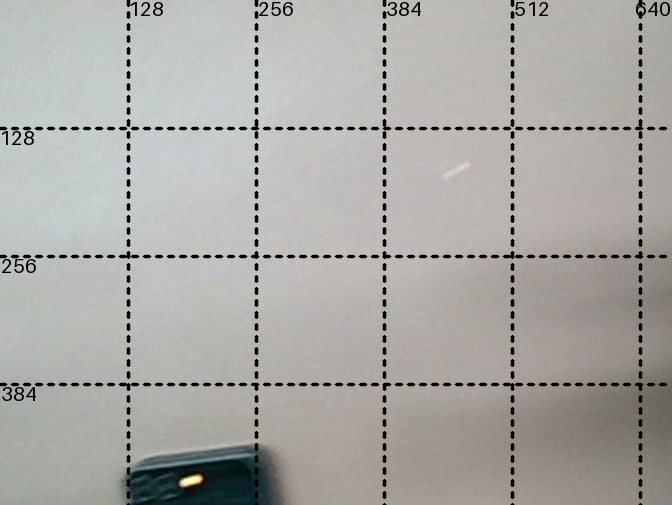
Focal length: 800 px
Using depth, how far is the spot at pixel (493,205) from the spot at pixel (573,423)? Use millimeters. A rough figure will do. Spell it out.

one hundred eleven millimetres

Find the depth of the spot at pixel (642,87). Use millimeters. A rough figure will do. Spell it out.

three hundred forty-nine millimetres

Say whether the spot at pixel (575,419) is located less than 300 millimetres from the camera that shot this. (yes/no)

no

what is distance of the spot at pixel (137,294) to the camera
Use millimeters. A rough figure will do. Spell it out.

four hundred seven millimetres

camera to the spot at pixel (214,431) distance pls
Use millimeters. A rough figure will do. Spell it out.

four hundred seven millimetres

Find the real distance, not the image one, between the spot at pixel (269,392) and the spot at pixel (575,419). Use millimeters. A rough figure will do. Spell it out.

one hundred fifty millimetres

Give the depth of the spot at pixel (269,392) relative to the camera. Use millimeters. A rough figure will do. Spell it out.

three hundred ninety-nine millimetres

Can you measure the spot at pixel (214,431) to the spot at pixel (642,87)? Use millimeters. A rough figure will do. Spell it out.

two hundred sixty-three millimetres

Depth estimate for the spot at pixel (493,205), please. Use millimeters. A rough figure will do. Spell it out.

three hundred sixty-eight millimetres

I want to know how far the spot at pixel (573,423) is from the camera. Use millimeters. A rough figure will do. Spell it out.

three hundred seventy millimetres

